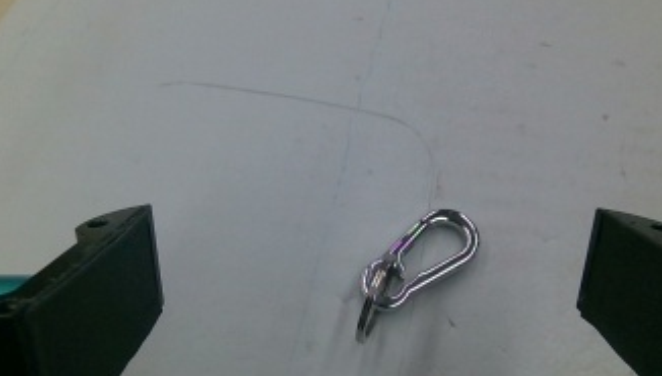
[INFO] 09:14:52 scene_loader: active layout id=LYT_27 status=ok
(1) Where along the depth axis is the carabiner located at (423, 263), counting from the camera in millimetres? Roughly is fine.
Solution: 161
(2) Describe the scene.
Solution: A shiny silver carabiner with a metal ring attached lies on a pale, marked surface. Two black gripper fingers come in from the left and right edges. A bit of teal shows at the far left edge.
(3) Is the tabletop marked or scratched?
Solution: Yes, it has marks.
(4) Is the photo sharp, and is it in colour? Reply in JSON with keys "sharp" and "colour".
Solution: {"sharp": "somewhat soft", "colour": true}
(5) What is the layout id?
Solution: LYT_27
